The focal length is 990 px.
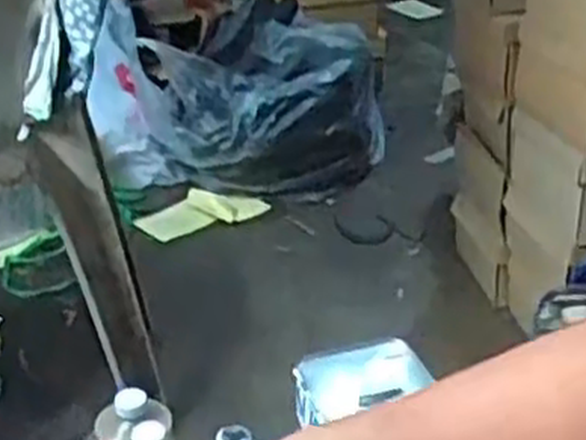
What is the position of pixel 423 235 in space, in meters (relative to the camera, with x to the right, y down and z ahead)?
(0.201, 0.023, 1.516)

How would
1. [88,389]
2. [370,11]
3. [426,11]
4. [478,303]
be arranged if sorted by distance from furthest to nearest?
[426,11]
[370,11]
[478,303]
[88,389]

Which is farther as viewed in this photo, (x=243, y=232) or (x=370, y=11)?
(x=370, y=11)

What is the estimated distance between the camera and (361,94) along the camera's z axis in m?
1.651

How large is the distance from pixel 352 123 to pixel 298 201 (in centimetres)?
15.9

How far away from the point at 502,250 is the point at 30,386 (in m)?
0.623

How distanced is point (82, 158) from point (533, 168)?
0.489 metres

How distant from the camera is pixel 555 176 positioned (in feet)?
3.440

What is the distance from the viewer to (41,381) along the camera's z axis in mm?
1197

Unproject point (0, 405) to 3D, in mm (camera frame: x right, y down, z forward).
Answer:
(-345, 219, 1161)

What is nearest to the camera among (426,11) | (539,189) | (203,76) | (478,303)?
(539,189)

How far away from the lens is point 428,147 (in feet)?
5.708

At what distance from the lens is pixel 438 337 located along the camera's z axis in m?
1.312

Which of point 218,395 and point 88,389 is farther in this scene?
point 88,389

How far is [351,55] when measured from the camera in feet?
5.281

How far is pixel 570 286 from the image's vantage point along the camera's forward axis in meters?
1.090

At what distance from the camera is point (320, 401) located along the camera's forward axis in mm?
816

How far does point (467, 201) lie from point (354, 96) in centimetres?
33.0

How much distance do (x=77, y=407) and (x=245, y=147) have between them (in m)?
0.543

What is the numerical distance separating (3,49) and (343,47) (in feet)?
2.847

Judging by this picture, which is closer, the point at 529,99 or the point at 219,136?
the point at 529,99

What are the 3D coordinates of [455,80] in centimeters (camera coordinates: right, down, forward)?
(24.0, -20.5, 146.1)

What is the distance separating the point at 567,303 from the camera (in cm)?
107.4
